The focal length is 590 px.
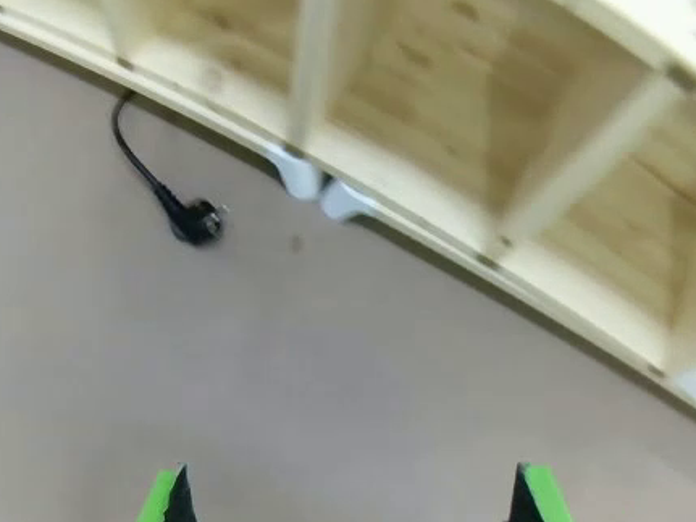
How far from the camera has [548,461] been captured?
0.497 meters

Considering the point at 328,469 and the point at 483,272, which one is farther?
the point at 483,272

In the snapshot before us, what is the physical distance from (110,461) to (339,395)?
20.4 cm

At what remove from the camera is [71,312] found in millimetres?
477

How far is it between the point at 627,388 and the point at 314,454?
1.049 ft

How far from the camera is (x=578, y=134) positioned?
1.176 feet

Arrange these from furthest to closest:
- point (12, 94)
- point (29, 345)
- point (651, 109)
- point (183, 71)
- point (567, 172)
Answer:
1. point (12, 94)
2. point (183, 71)
3. point (29, 345)
4. point (567, 172)
5. point (651, 109)

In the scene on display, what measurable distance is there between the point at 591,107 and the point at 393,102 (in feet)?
0.657

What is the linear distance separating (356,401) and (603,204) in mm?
294

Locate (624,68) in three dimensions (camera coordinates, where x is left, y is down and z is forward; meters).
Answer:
(-0.170, -0.123, 0.324)

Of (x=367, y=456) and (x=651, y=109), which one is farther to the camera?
(x=367, y=456)

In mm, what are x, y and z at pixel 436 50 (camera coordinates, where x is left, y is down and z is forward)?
(-86, -205, 541)

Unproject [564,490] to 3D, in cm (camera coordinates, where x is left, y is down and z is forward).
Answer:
(-20.3, 20.9, 48.9)

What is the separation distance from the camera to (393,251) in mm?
542

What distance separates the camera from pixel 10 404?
0.439 m

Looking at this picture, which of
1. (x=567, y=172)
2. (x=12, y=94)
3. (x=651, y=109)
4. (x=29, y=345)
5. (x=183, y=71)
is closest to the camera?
(x=651, y=109)

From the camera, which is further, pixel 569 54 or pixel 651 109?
pixel 569 54

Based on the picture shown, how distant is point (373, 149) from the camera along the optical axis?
1.622ft

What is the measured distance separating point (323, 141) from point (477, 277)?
19.3 cm

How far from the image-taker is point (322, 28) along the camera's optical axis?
0.352 metres

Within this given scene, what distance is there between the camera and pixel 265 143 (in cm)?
49.8

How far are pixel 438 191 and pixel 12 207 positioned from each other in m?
0.399

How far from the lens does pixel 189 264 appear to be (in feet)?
1.668
